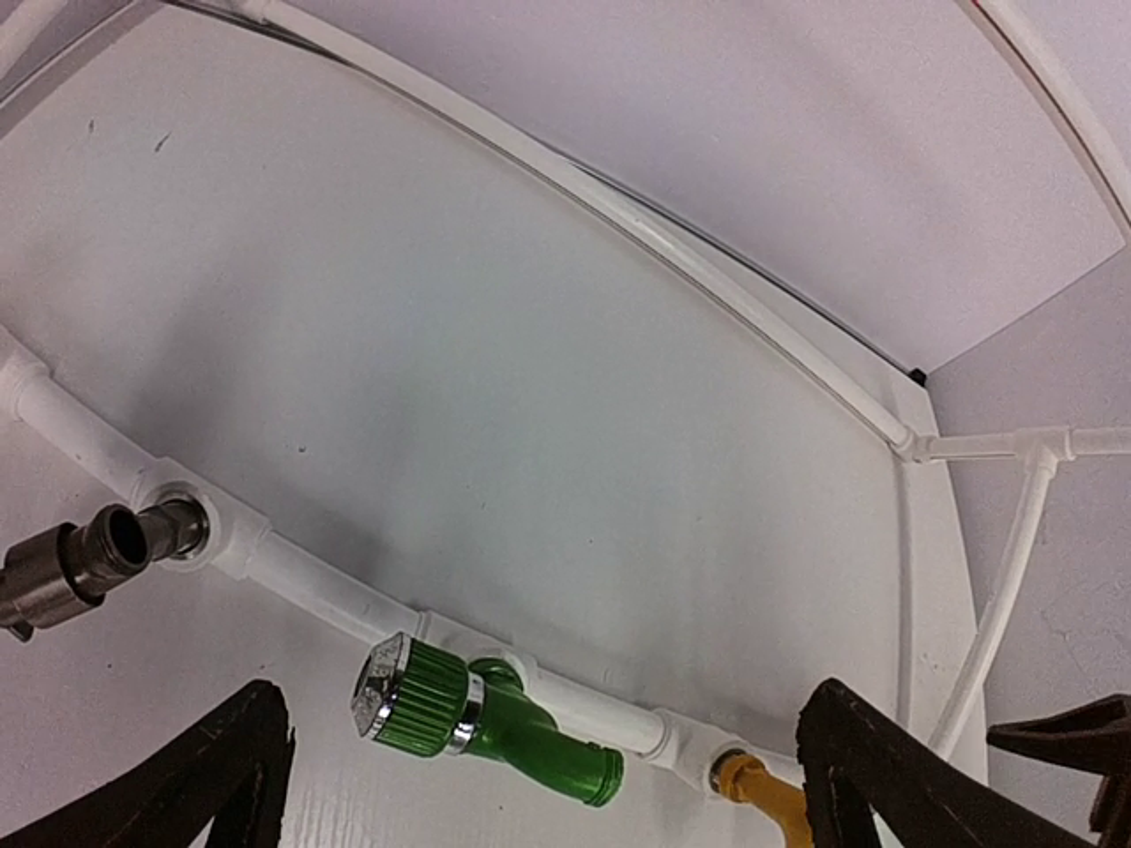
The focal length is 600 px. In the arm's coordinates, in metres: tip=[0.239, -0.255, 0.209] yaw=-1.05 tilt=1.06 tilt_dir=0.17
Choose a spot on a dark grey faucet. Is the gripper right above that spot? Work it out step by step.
Dark grey faucet: pixel (80, 562)
Spot straight below the gripper: (392, 713)
Offset right in the picture ≈ -0.099 m
Offset up in the picture ≈ 0.027 m
Picture right, in the arm's axes = (cos(yaw), sin(yaw)) = (cos(-1.05), sin(-1.05)) = (0.498, -0.867)
Picture up, in the arm's axes = (-sin(yaw), cos(yaw)) = (0.867, 0.498)
Move = offset right × picture right + offset up × picture up = -0.099 × (0.498, -0.867) + 0.027 × (0.867, 0.498) = (-0.026, 0.099) m
Goal = tip + move = (0.239, -0.255) + (-0.026, 0.099) = (0.213, -0.156) m
Length of the move = √((-0.026)² + 0.099²) = 0.102 m
Lined up (within 0.02 m)? 0.102 ≥ 0.02, so no
